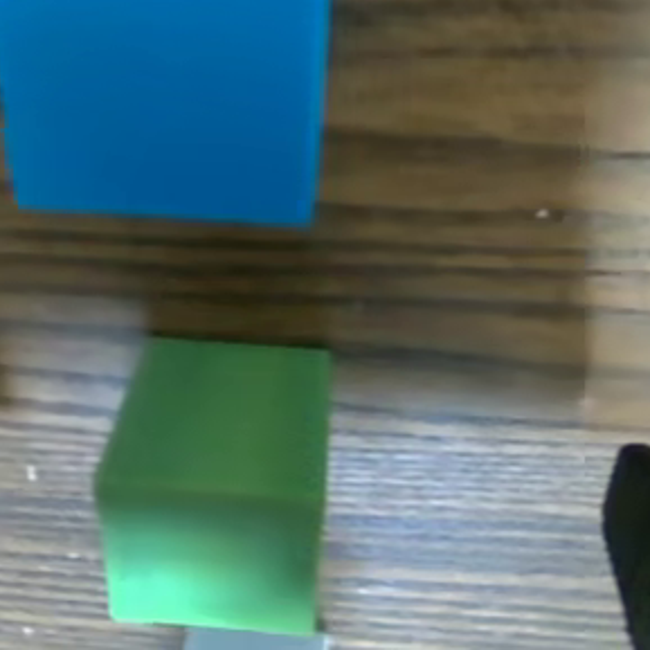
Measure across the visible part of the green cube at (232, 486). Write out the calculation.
Actual size ≈ 2.6 cm
Opposite edges: (98, 477), (327, 493)
Size in pixels = √((327 - 98)² + (493 - 477)²) = 230 px
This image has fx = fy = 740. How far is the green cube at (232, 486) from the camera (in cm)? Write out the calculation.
Distance = focal length × actual size / size in pixels = 740 × 2.6 / 230 = 8.4 cm
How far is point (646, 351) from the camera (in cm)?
10.1
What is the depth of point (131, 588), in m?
0.09
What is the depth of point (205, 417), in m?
0.09
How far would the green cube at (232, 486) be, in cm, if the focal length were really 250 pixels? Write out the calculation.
Distance = focal length × actual size / size in pixels = 250 × 2.6 / 230 = 2.8 cm
